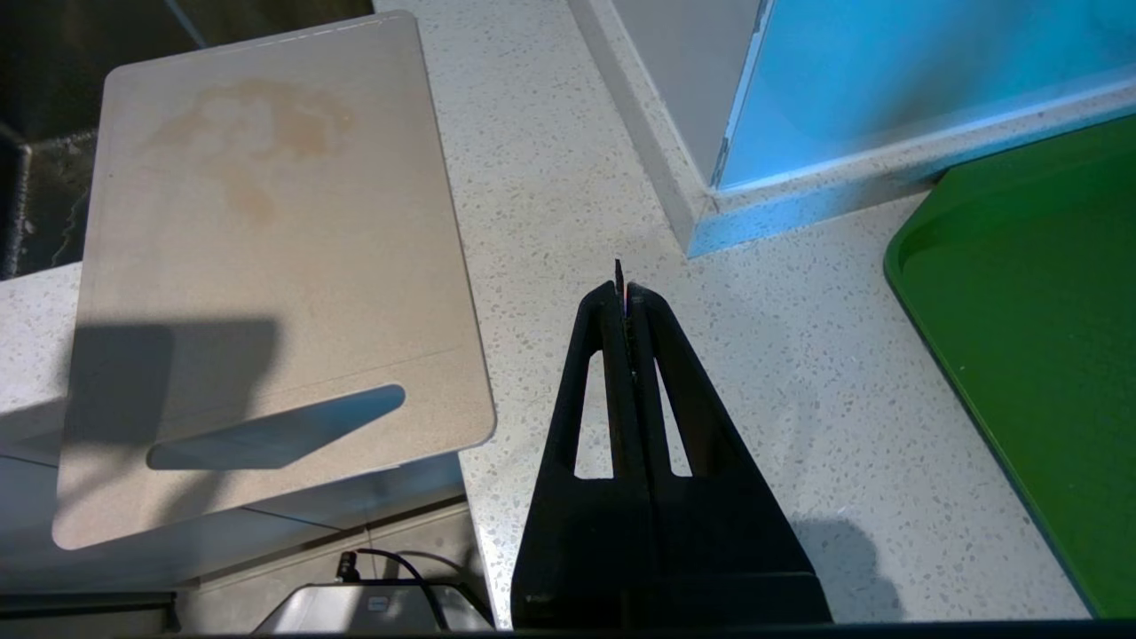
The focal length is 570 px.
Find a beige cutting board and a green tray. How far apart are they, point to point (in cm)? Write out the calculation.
Beige cutting board: at (278, 322), depth ≈ 36.8 cm
Green tray: at (1012, 251), depth ≈ 37.0 cm
Gap in the image plane ≈ 48.2 cm
Depth gap = 37.0 − 36.8 = 0.2 cm
Total distance = √(gap in the image plane² + depth gap²) = √(48.2² + 0.2²) = 48.2 cm
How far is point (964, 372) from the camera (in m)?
0.34
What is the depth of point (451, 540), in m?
1.09
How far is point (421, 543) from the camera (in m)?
1.09
